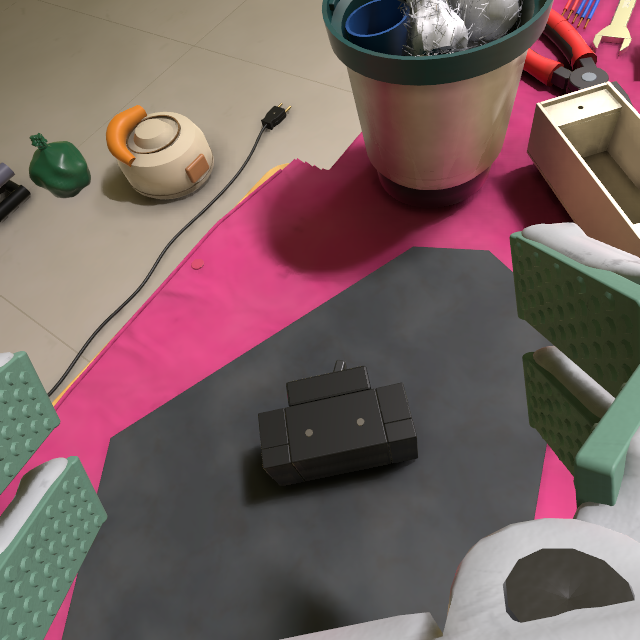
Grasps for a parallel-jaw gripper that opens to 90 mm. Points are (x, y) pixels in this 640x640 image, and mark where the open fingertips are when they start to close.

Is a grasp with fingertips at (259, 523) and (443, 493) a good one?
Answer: No

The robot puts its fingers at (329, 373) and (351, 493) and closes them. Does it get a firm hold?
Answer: Yes

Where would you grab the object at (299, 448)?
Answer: [[314, 362], [379, 510]]

